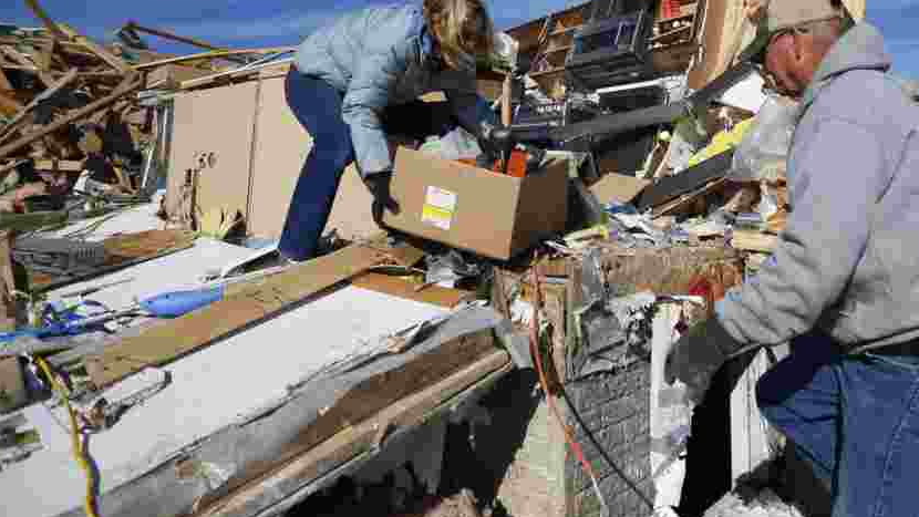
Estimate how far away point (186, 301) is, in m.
2.441
